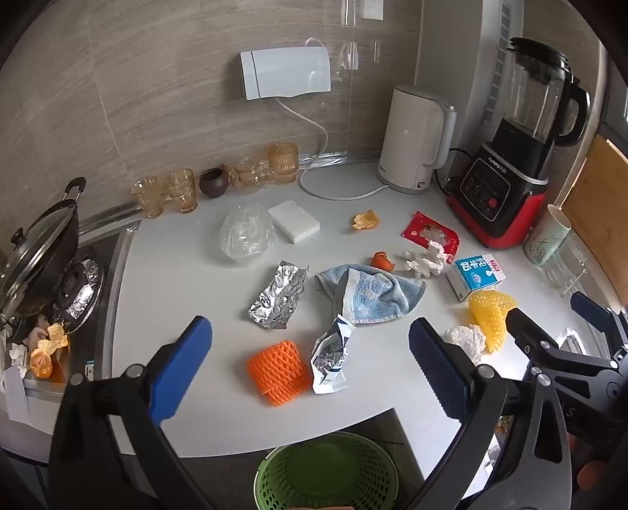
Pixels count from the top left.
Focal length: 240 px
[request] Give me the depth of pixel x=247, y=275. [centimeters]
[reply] I'd say 40.4 cm.
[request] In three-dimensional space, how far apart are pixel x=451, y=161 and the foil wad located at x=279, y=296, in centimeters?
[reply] Best guess: 53.2 cm.
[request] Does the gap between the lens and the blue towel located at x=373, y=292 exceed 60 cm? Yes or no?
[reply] No
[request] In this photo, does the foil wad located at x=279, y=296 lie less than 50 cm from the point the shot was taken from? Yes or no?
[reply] Yes
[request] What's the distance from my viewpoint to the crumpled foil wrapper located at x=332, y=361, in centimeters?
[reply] It's roughly 27.1 cm from the lens.
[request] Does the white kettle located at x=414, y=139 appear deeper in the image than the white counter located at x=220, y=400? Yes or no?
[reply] Yes
